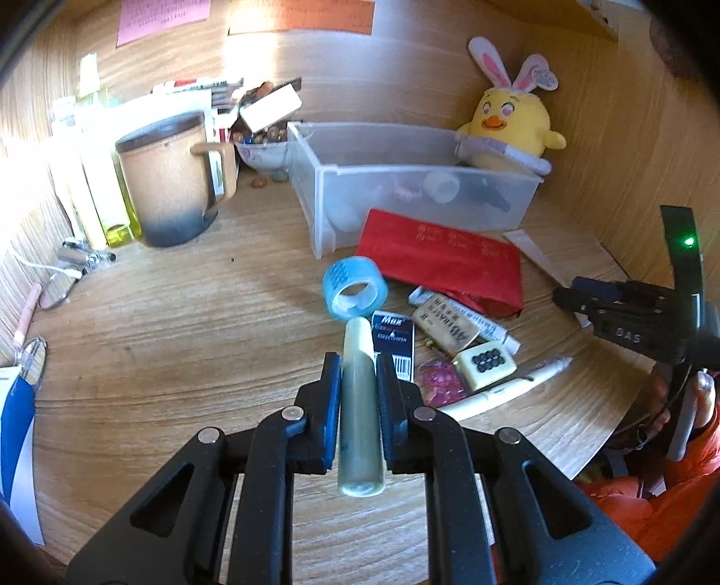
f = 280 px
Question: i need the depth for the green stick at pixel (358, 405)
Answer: Roughly 3.8 inches from the viewpoint.

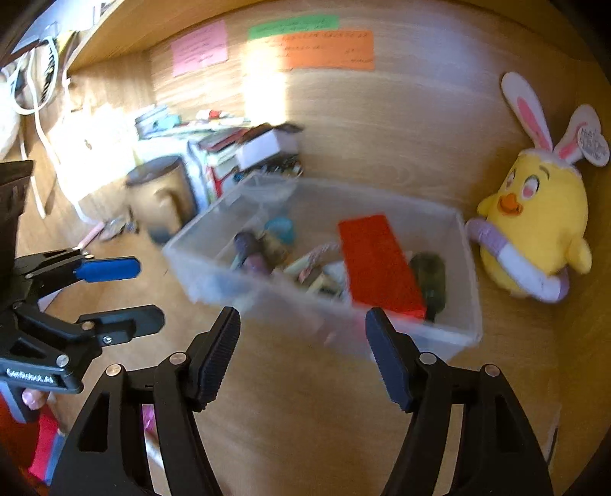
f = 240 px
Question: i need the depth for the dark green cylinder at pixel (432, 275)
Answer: Roughly 7.8 inches from the viewpoint.

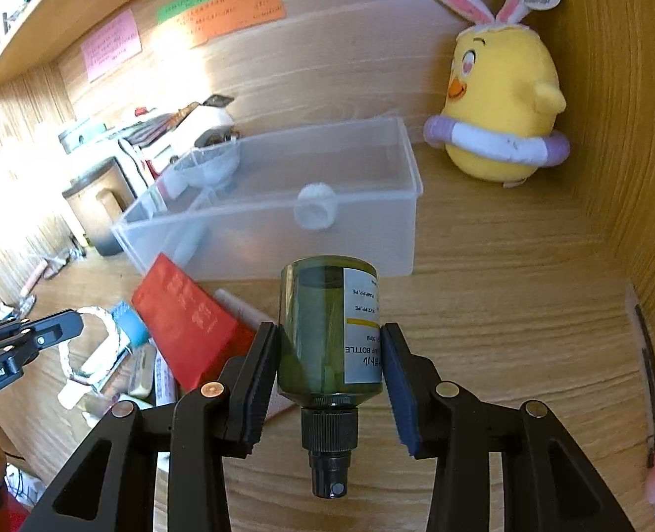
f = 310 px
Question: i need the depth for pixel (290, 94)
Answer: Roughly 14.8 inches from the viewpoint.

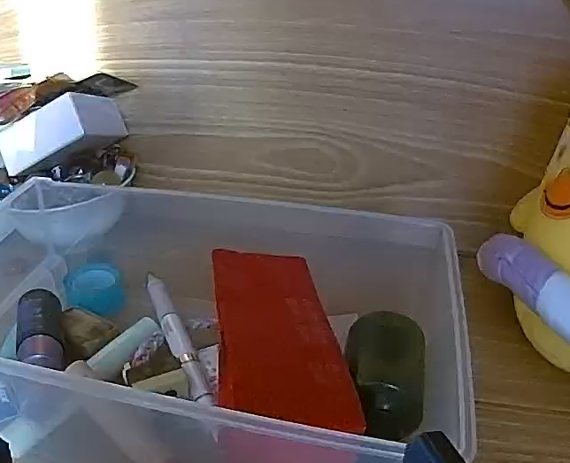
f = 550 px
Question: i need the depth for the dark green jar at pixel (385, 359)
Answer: Roughly 9.6 inches from the viewpoint.

